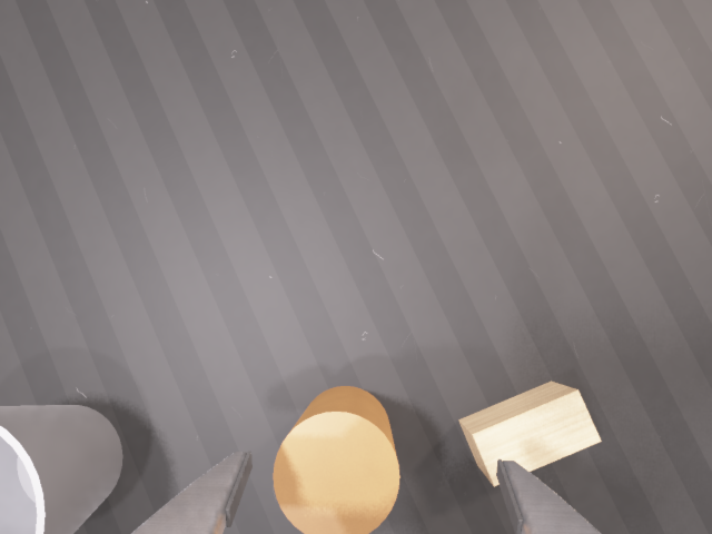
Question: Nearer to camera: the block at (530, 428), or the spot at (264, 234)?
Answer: the block at (530, 428)

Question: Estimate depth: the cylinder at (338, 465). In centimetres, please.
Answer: 21.0 cm

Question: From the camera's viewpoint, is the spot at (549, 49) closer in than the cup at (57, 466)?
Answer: no

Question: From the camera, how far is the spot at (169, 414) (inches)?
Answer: 11.7 in

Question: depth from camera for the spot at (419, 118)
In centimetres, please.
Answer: 31.2 cm

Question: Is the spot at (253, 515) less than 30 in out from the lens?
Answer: yes

